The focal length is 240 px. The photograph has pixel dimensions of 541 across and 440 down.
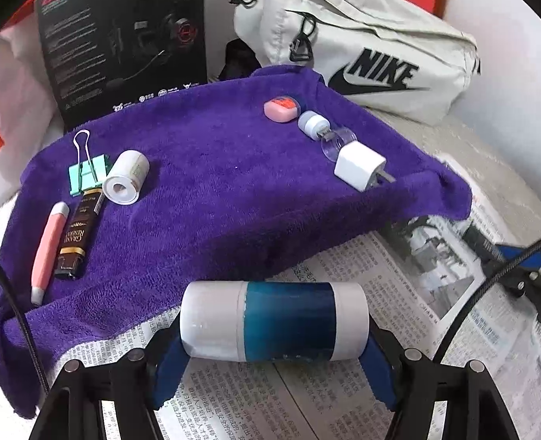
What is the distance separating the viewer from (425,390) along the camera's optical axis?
0.157 ft

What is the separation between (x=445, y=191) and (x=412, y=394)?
159 millimetres

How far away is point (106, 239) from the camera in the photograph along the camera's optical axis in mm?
139

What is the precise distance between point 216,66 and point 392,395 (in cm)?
46.3

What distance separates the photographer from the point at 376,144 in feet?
0.644

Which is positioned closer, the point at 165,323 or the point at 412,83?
the point at 165,323

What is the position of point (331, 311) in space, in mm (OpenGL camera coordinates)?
(23, -34, -84)

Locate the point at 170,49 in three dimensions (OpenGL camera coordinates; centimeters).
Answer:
(-12.5, 21.9, -23.1)

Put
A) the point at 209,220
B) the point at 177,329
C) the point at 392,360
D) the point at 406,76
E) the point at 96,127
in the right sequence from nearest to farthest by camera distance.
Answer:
1. the point at 392,360
2. the point at 177,329
3. the point at 209,220
4. the point at 96,127
5. the point at 406,76

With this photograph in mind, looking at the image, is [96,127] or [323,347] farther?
[96,127]

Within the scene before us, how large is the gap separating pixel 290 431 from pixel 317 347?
0.163 ft

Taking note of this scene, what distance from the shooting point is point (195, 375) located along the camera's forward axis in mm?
96

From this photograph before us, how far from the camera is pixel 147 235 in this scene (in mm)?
142

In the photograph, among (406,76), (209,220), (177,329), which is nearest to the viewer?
(177,329)

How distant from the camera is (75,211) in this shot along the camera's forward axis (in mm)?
142

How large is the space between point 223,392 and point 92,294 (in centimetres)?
7.6

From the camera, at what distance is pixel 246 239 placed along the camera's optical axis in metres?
0.104

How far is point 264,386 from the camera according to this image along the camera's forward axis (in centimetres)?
9.5

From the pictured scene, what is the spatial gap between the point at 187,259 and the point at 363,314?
75 mm

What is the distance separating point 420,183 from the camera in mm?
139

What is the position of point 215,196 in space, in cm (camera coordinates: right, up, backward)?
(-3.8, 1.6, -16.5)

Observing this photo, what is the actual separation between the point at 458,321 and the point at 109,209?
10.27 inches

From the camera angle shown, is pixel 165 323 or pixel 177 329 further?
pixel 165 323
